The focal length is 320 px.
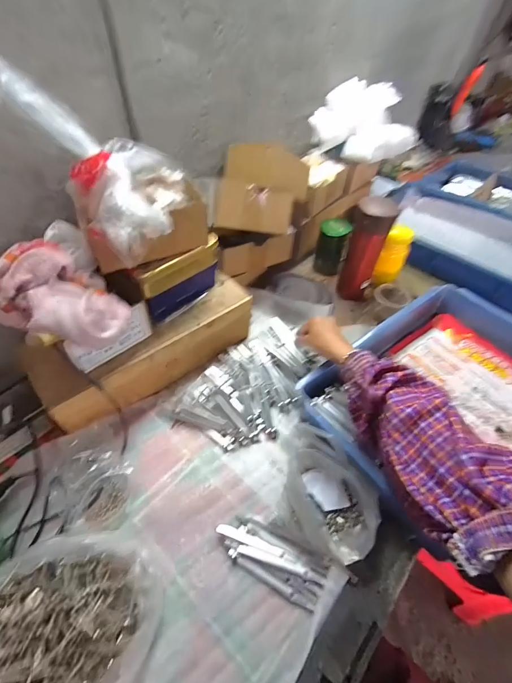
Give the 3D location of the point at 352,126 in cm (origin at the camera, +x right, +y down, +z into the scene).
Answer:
(21.4, -47.4, 70.1)

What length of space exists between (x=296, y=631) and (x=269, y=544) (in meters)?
0.09

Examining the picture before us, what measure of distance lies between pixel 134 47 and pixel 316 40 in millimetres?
393

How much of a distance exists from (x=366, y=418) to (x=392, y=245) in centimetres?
42.4

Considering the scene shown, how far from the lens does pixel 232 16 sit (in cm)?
46.8

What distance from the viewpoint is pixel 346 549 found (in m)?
0.38

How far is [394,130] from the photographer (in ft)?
2.42

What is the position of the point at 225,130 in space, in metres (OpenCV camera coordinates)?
(-0.054, -0.372, 0.558)

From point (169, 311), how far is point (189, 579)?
0.36m

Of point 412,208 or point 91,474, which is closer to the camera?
point 91,474

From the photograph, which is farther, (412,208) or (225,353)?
(412,208)

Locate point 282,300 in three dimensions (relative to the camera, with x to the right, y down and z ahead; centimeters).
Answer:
(5.7, -8.7, 67.1)

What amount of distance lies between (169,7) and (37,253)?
362 mm

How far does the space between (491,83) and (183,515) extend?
193.9cm

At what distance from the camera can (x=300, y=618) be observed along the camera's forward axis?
35.8 cm

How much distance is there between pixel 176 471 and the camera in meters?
0.46

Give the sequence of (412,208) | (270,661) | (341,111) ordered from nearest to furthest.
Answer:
(270,661), (341,111), (412,208)

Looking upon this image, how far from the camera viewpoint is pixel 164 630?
13.72 inches

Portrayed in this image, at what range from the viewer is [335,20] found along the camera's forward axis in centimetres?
60.7

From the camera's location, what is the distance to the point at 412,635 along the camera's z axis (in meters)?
0.83

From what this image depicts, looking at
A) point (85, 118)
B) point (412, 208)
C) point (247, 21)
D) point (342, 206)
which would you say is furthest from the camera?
point (412, 208)

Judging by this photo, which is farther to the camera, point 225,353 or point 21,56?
point 225,353

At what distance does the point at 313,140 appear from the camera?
761 mm
